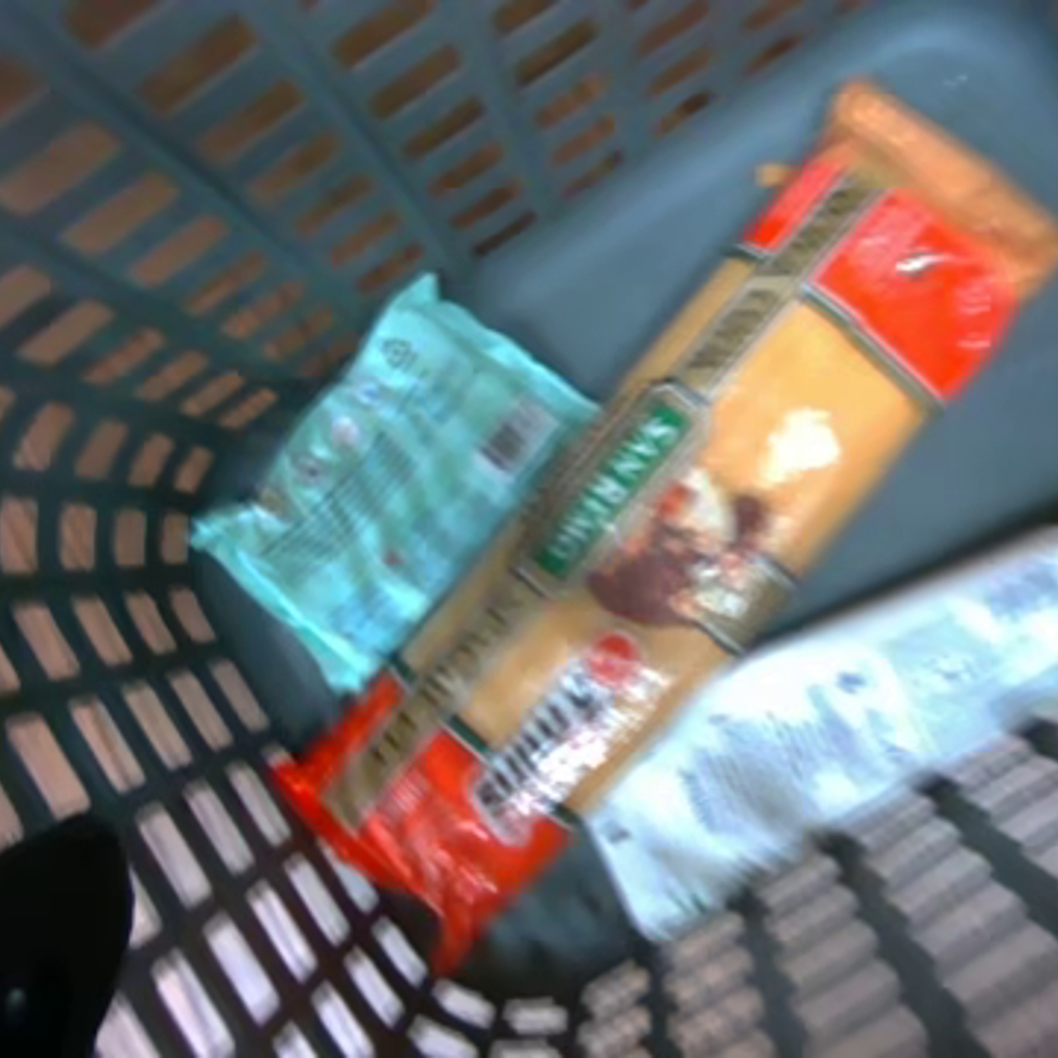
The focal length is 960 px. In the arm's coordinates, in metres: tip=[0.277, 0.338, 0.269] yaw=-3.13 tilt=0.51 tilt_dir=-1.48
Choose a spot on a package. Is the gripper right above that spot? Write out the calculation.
Package: pixel (839, 327)
Spot straight below the gripper: (645, 671)
Gap right in the picture ≈ 0.062 m
Gap up in the picture ≈ 0.111 m
Picture right, in the arm's axes = (cos(yaw), sin(yaw)) = (cos(-3.13), sin(-3.13)) = (-1.000, -0.012)
Picture up, in the arm's axes = (-sin(yaw), cos(yaw)) = (0.012, -1.000)
Move = gap right × picture right + gap up × picture up = 0.062 × (-1.000, -0.012) + 0.111 × (0.012, -1.000) = (-0.061, -0.112) m
Target = tip + move = (0.277, 0.338) + (-0.061, -0.112) = (0.216, 0.226) m
Distance to move = √((-0.061)² + (-0.112)²) = 0.128 m
Lined up (within 0.02 m)? 0.128 ≥ 0.02, so no
